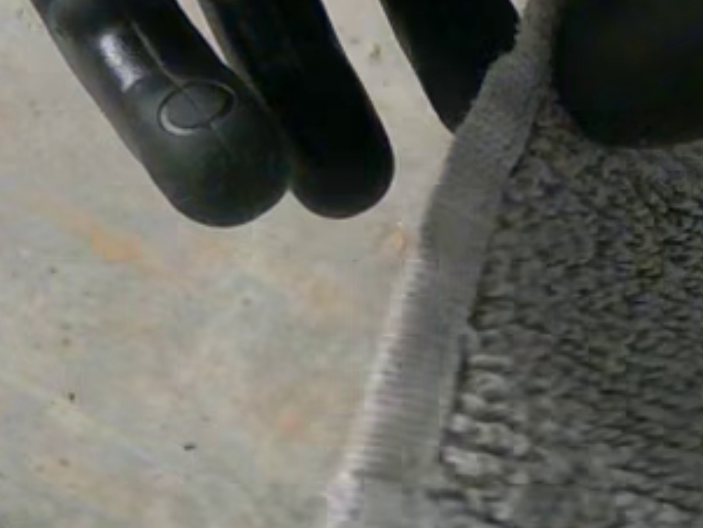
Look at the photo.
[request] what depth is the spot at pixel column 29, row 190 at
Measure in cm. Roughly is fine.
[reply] ~70 cm
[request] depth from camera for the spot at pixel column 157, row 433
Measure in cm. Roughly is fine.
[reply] ~68 cm
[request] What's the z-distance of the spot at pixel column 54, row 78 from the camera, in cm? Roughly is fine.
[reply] ~69 cm
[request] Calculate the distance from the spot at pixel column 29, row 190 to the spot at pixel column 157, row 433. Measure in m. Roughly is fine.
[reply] ~0.20 m
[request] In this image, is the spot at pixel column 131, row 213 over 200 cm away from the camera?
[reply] no
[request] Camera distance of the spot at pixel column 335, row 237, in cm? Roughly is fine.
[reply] ~67 cm
